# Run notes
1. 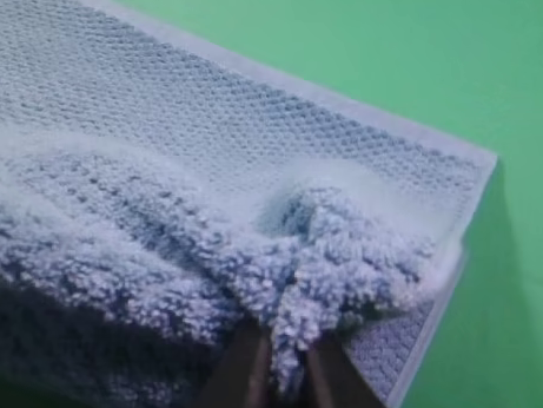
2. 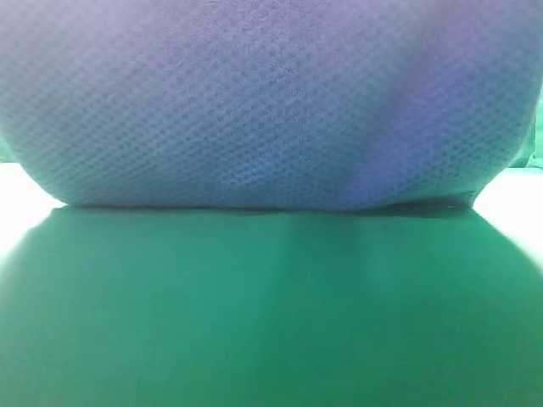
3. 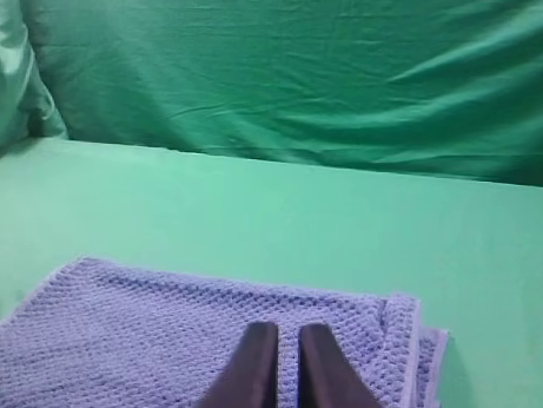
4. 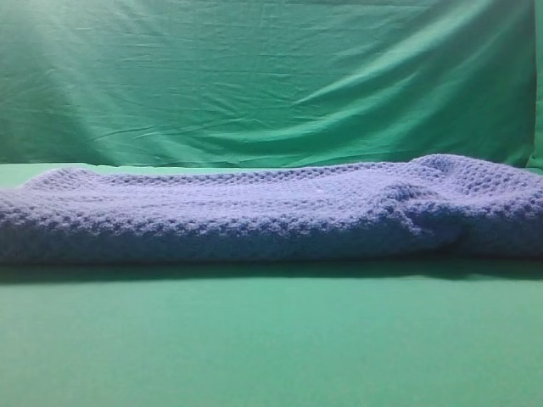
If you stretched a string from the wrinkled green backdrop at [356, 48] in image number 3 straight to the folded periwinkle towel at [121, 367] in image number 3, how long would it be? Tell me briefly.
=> I get 489mm.
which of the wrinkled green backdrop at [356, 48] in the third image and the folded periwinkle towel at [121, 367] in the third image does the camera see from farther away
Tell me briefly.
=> The wrinkled green backdrop is further away.
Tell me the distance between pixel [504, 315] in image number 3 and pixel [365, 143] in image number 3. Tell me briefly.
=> My estimate is 353mm.
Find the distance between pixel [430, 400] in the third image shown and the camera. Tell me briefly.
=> Depth: 508mm.
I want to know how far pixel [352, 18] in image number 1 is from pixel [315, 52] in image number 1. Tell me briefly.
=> My estimate is 38mm.
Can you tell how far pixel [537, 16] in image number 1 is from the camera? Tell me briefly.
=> About 503mm.
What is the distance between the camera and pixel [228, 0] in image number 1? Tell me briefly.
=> Depth: 510mm.
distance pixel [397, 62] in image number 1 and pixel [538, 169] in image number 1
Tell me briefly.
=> ~117mm
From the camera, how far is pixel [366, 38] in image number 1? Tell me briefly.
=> The camera is 499mm from pixel [366, 38] in image number 1.
